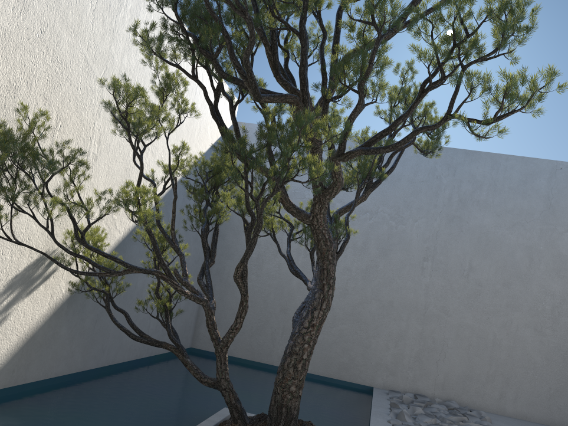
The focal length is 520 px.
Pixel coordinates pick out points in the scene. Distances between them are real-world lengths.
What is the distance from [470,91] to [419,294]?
3.92 meters

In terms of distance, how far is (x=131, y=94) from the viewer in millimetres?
2679

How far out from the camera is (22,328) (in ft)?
10.2

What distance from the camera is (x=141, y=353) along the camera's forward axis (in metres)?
4.75

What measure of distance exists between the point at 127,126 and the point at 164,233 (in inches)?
28.3

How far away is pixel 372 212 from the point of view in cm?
591

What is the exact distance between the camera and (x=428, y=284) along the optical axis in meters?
5.66

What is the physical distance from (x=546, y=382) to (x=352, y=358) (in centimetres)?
199

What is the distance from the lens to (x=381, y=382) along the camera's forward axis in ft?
18.3

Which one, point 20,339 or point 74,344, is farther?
point 74,344

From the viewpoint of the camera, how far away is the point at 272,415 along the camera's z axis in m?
2.83

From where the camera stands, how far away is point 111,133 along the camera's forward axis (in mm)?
3793

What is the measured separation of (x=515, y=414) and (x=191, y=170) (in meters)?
4.17

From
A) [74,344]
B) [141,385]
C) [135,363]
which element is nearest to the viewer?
[74,344]

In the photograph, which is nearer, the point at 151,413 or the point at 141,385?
the point at 151,413

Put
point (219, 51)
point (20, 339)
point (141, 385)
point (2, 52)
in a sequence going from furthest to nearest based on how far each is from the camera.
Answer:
point (141, 385) > point (20, 339) > point (2, 52) > point (219, 51)

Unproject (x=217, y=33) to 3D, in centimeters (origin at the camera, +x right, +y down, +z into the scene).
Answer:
(-29, -78, 235)

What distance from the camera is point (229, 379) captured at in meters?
2.94

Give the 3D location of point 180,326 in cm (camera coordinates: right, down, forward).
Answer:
(-113, 123, 559)

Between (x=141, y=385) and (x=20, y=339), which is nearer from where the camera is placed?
(x=20, y=339)

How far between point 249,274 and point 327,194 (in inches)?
130

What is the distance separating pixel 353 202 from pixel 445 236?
2.74 meters

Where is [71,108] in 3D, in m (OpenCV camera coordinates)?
(-1.33, -0.65, 3.32)
